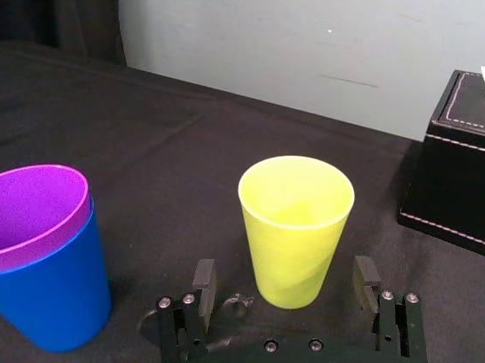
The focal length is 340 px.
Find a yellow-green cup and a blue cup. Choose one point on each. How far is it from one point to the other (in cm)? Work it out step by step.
Yellow-green cup: at (294, 237), depth ≈ 16.7 cm
Blue cup: at (47, 302), depth ≈ 16.1 cm
Gap in the image plane ≈ 12.2 cm
Depth gap = 16.7 − 16.1 = 0.6 cm
Straight-line distance = √(gap in the image plane² + depth gap²) = √(12.2² + 0.6²) = 12.2 cm
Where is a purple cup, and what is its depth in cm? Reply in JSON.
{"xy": [29, 208], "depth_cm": 19.1}
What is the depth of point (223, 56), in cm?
80.3
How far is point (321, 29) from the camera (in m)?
0.646
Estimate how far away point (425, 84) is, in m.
0.594
